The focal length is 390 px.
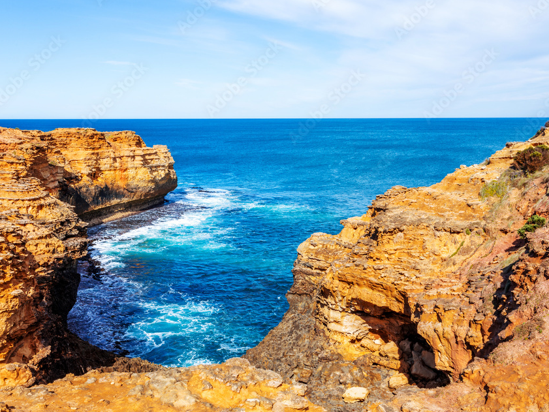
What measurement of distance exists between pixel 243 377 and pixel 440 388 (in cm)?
674

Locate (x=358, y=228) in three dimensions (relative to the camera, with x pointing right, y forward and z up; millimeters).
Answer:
(5515, 25664, -1503)

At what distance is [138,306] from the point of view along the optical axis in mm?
31668

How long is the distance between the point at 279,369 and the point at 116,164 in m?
41.0

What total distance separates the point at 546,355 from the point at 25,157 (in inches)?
1315

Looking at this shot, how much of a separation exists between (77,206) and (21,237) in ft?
106

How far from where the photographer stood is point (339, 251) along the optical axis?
23.5 meters

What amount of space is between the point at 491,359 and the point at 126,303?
90.0 feet

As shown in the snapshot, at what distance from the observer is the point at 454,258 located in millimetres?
18947

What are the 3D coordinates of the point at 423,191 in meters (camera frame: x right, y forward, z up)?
(9.87, 25.94, 0.94)

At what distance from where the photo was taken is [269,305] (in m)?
31.5

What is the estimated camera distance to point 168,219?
5509 centimetres

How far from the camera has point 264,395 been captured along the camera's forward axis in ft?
42.9

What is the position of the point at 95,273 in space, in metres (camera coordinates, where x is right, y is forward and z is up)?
(-16.72, 37.10, -6.30)

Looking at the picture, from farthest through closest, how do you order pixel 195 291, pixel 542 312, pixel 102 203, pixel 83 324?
pixel 102 203
pixel 195 291
pixel 83 324
pixel 542 312

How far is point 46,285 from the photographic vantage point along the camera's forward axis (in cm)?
1841

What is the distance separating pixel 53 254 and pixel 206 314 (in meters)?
13.5

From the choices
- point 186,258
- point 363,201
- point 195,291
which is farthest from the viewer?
point 363,201

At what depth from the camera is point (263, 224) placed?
5223cm

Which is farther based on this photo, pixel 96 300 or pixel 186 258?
pixel 186 258

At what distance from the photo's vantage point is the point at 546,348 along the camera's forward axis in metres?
11.7

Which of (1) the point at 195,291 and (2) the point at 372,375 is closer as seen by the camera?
(2) the point at 372,375
